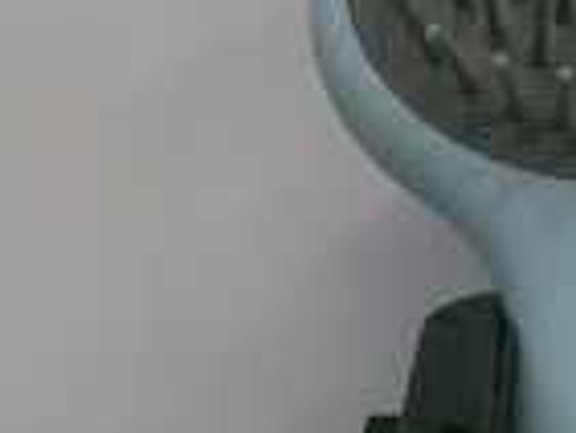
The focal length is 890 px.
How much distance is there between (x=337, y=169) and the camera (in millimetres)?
212

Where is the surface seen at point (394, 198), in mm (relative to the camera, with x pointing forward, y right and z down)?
(201, 24, -4)

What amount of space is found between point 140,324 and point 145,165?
49mm

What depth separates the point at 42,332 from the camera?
0.201 meters

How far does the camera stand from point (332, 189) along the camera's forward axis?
0.682ft

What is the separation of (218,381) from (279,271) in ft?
0.093

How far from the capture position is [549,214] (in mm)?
84

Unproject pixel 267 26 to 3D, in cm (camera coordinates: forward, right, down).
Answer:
(25.8, -0.4, -5.1)

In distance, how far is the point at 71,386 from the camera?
7.46 inches

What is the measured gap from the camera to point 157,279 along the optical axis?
203 mm

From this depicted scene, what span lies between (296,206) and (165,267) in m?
0.031

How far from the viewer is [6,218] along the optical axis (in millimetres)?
230

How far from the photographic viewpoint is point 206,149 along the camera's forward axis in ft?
0.750

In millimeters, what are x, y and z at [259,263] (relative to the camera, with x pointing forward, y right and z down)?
(198, -5, 10)

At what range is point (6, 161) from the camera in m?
0.244
